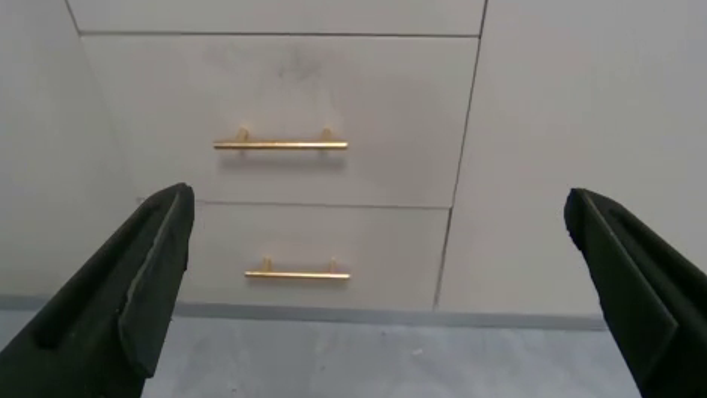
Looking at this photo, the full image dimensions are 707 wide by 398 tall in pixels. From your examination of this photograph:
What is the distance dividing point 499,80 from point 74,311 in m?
0.518

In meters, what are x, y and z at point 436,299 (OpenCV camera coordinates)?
(0.135, 0.164, 0.803)

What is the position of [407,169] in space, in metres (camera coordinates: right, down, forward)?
(0.068, -0.037, 0.622)

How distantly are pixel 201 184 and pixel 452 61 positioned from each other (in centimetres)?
35.1

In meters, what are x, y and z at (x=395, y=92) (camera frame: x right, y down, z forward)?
(0.046, -0.117, 0.548)

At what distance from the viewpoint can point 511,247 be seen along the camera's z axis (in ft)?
2.354

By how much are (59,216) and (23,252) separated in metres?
0.127

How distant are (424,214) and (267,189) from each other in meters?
0.213

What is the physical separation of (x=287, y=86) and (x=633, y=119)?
1.295ft

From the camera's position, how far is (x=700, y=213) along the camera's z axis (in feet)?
2.180

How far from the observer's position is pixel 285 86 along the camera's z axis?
21.51 inches

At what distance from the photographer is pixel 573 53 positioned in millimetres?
513

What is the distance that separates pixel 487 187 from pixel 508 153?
2.27 inches

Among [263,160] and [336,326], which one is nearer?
[263,160]

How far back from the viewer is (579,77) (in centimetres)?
53.1

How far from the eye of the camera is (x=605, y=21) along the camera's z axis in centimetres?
49.0

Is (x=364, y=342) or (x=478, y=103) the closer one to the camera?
(x=478, y=103)

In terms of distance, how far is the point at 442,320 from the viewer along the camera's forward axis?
862mm

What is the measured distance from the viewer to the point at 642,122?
0.568 meters

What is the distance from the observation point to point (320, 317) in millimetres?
865

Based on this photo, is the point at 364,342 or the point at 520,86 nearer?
the point at 520,86
